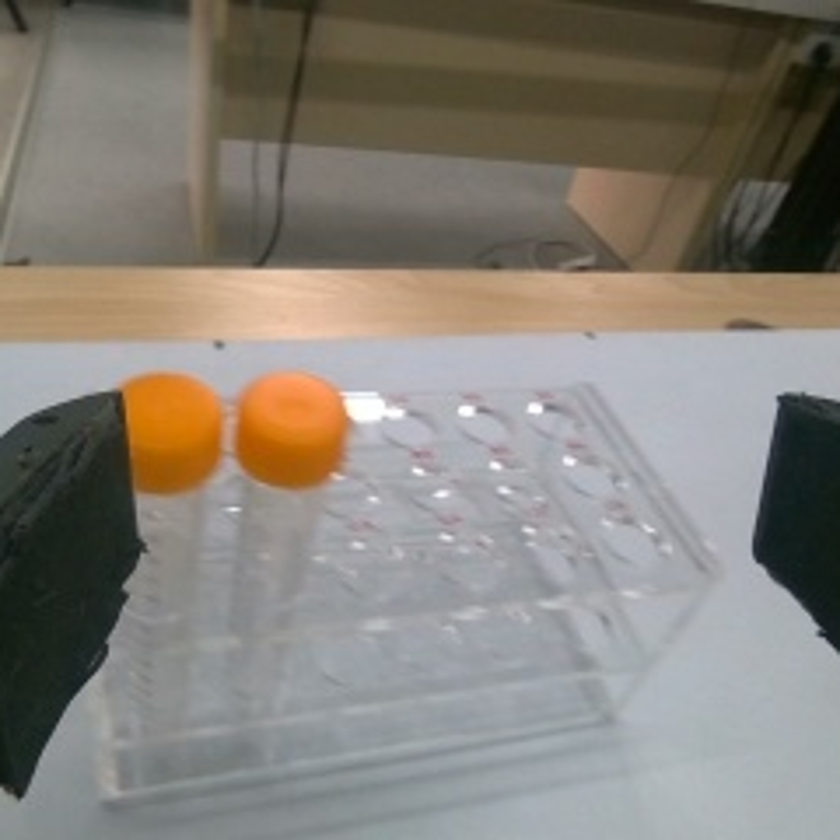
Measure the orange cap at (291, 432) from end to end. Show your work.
Real size ≈ 2.2 cm
Edge pixels: (287, 488), (297, 373)
Size in the image = √((297 − 287)² + (488 − 373)²) = 115 px
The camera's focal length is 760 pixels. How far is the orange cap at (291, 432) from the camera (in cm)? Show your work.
Depth = focal length × real size ÷ size in the image = 760 × 2.2 ÷ 115 = 14.5 cm
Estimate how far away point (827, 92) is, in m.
1.61
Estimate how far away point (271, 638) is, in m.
0.17
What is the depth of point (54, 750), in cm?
20.1
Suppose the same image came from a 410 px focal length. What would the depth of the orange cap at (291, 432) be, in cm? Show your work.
Depth = focal length × real size ÷ size in the image = 410 × 2.2 ÷ 115 = 7.8 cm
